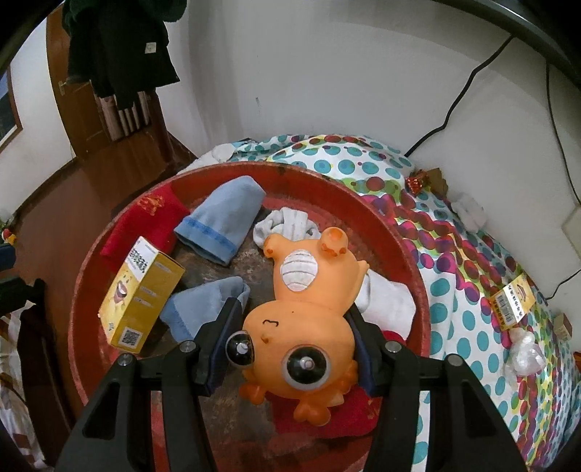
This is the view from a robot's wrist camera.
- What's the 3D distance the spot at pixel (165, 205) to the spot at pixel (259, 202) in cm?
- Close to 10.4 centimetres.
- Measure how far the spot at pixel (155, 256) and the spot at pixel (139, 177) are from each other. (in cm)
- They're about 153.0 centimetres apart.
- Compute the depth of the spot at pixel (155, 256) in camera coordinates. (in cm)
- The spot at pixel (155, 256) sits about 14.8 centimetres away.
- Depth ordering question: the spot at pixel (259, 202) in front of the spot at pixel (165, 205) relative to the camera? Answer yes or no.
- no
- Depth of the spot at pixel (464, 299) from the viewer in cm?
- Roughly 20.8 centimetres from the viewpoint.
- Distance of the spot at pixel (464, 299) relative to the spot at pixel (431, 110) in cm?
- 29.7 centimetres
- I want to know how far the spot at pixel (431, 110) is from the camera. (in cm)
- 26.7 centimetres, roughly.
